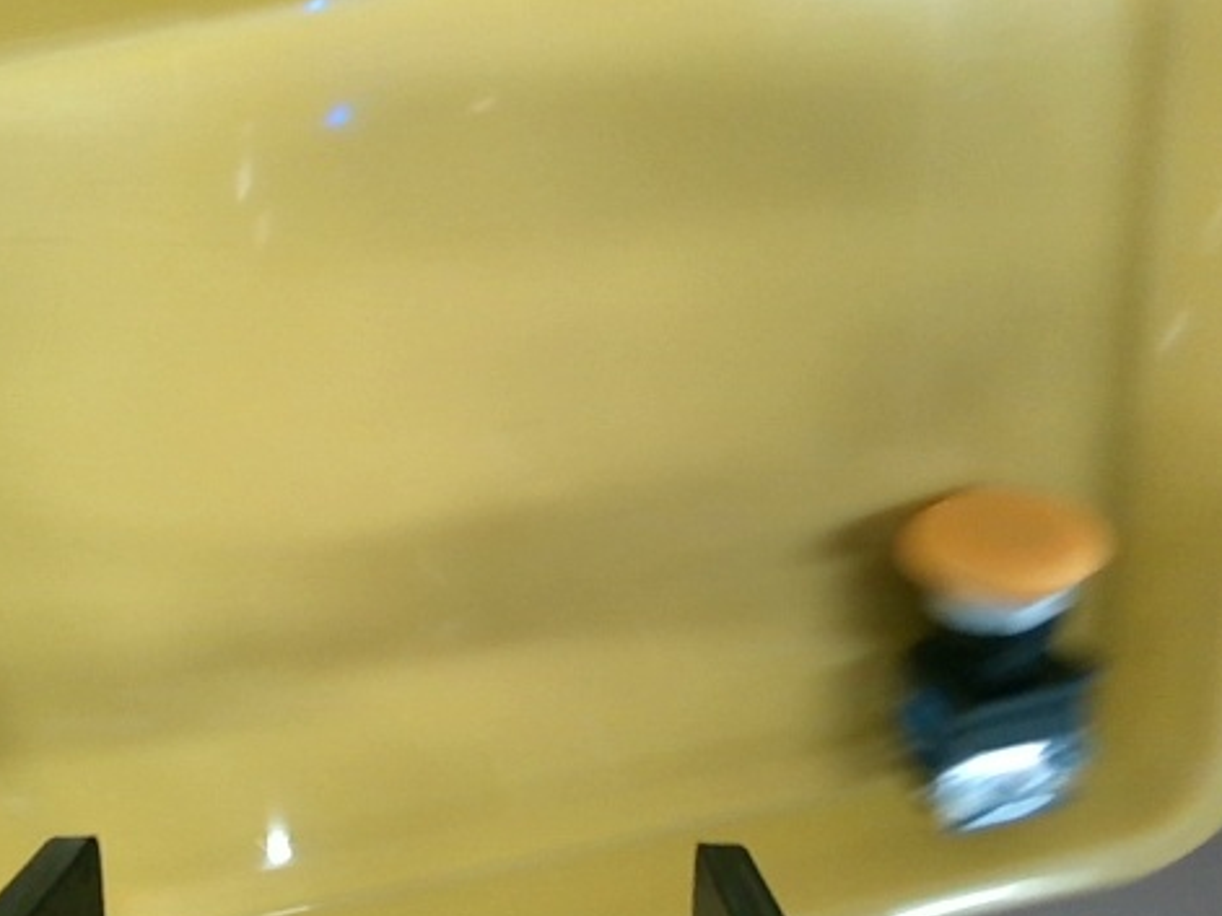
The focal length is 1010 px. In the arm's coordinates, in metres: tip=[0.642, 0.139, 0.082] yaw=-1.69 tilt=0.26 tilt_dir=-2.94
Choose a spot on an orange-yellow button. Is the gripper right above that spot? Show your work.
Orange-yellow button: pixel (1002, 637)
Going straight down, the gripper lands at: (397, 626)
Error right in the image ≈ 0.138 m
Error up in the image ≈ 0.001 m
Image right, in the arm's axes = (cos(yaw), sin(yaw)) = (cos(-1.69), sin(-1.69)) = (-0.119, -0.993)
Image up, in the arm's axes = (-sin(yaw), cos(yaw)) = (0.993, -0.119)
Move = error right × image right + error up × image up = 0.138 × (-0.119, -0.993) + 0.001 × (0.993, -0.119) = (-0.015, -0.137) m
New position = tip + move = (0.642, 0.139) + (-0.015, -0.137) = (0.627, 0.002) m
Distance to move = √((-0.015)² + (-0.137)²) = 0.138 m
Lined up (within 0.02 m)? 0.138 ≥ 0.02, so no
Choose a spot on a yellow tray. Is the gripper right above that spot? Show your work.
Yellow tray: pixel (291, 390)
Going straight down, the gripper lands at: (397, 626)
Error right in the image ≈ -0.020 m
Error up in the image ≈ 0.059 m
Image right, in the arm's axes = (cos(yaw), sin(yaw)) = (cos(-1.69), sin(-1.69)) = (-0.119, -0.993)
Image up, in the arm's axes = (-sin(yaw), cos(yaw)) = (0.993, -0.119)
Move = error right × image right + error up × image up = -0.020 × (-0.119, -0.993) + 0.059 × (0.993, -0.119) = (0.061, 0.013) m
New position = tip + move = (0.642, 0.139) + (0.061, 0.013) = (0.703, 0.152) m
Distance to move = √(0.061² + 0.013²) = 0.062 m
Lined up (within 0.02 m)? 0.062 ≥ 0.02, so no
